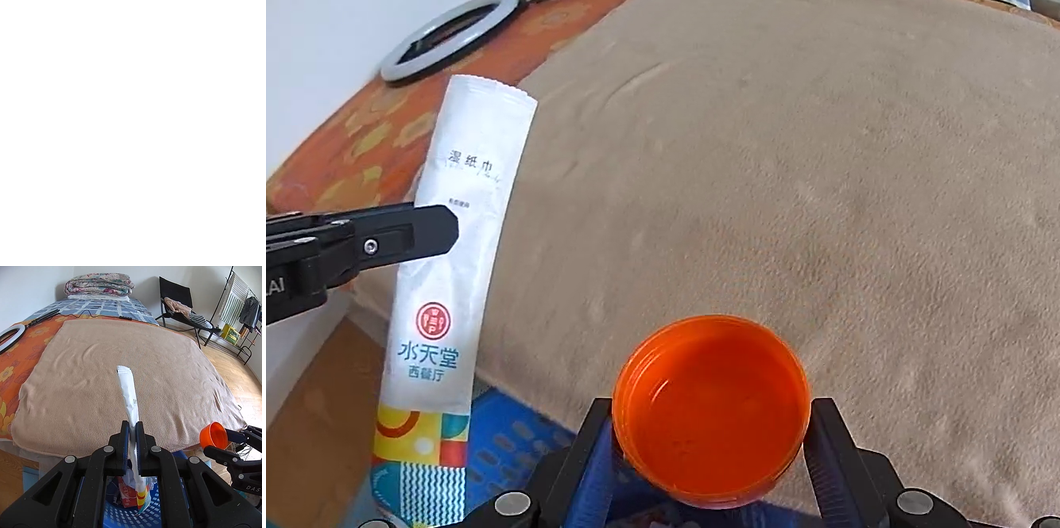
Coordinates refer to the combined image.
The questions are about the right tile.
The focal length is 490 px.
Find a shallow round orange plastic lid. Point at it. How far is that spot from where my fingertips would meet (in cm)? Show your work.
Where the fingertips would meet: at (718, 417), depth ≈ 12.9 cm
Shallow round orange plastic lid: at (712, 410), depth ≈ 11.4 cm
Ahead = object depth - fingertip depth = 11.4 - 12.9 = -1.5 cm
Right of the fingertips ≈ -0.1 cm
Down from the fingertips ≈ -0.6 cm
Straight-line distance = sqrt(ahead^2 + right^2 + down^2) = sqrt((-1.5)^2 + (-0.1)^2 + (-0.6)^2) = 1.6 cm
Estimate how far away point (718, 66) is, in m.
0.383
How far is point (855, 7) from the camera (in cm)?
43.5
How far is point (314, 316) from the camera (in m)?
0.676
